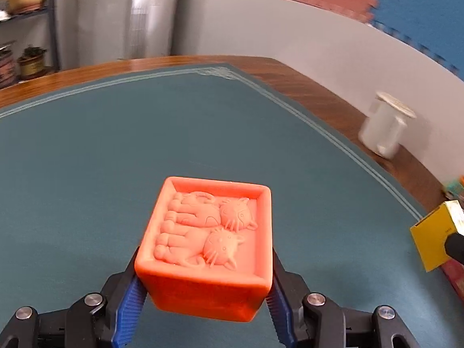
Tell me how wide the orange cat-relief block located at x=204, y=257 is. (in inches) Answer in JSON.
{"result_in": 2}

